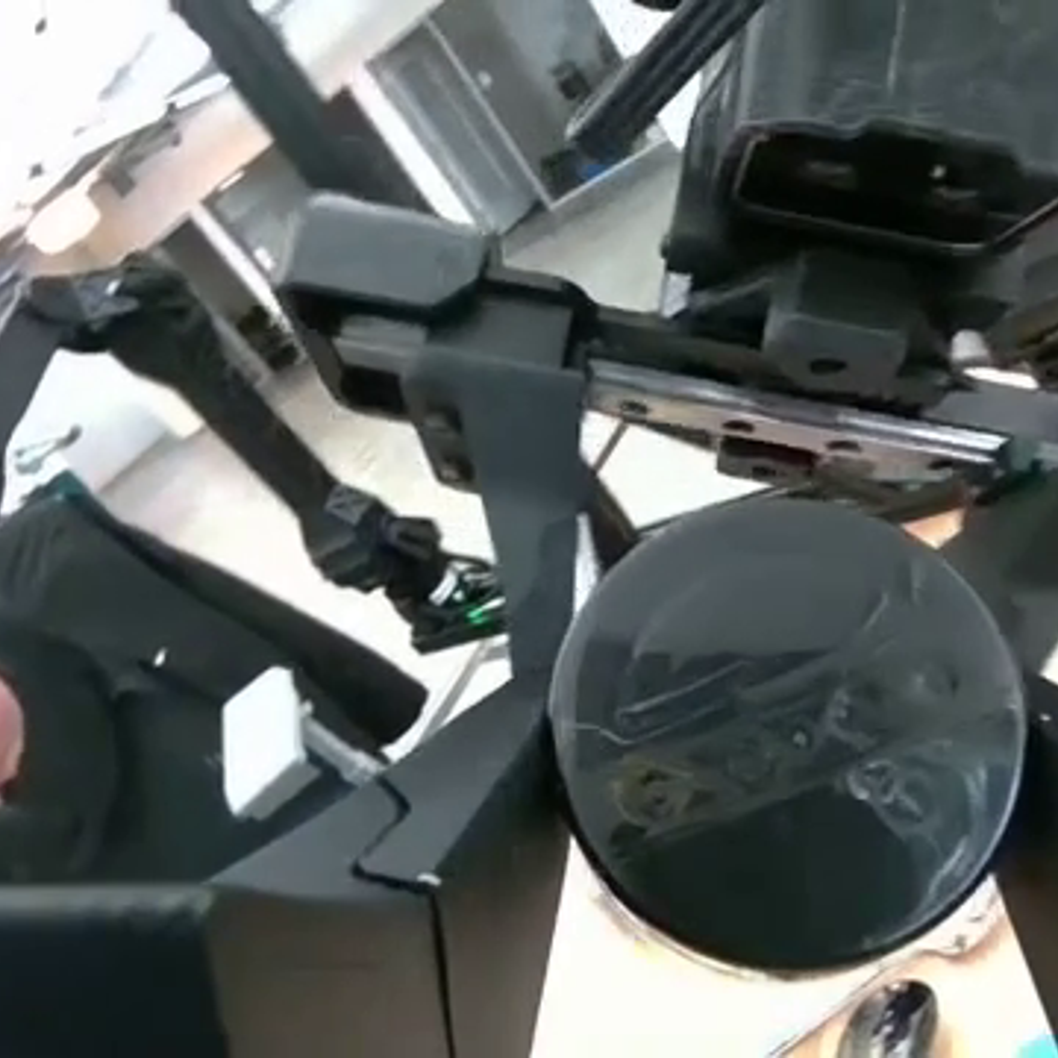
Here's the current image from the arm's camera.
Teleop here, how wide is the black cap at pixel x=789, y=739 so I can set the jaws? 4.2 centimetres.
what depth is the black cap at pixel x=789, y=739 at 8.6 centimetres.
